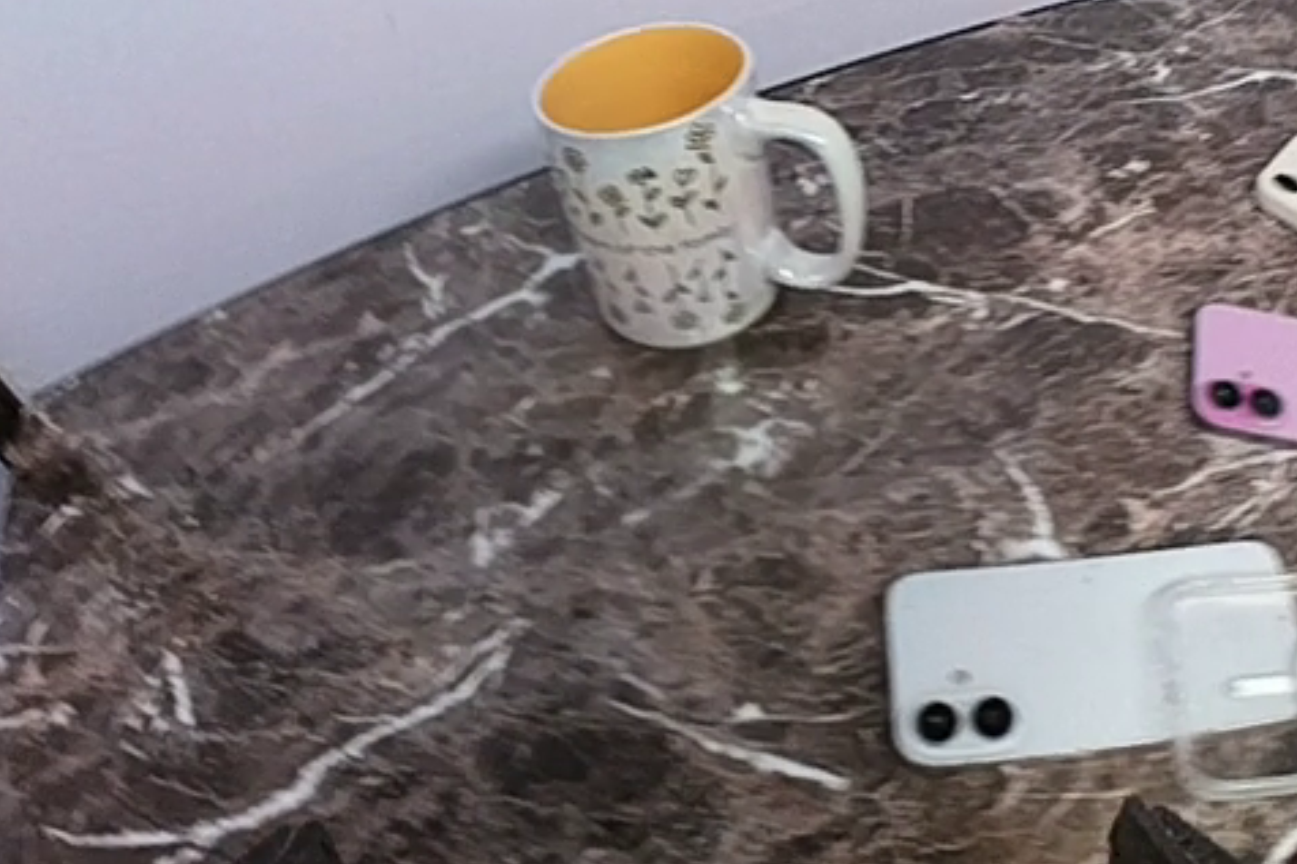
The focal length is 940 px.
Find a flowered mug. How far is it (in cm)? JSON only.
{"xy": [693, 213], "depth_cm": 35.4}
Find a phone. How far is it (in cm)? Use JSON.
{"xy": [1276, 377], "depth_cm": 33.9}
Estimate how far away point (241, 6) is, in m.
0.430
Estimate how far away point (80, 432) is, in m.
0.457
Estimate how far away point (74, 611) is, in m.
0.372
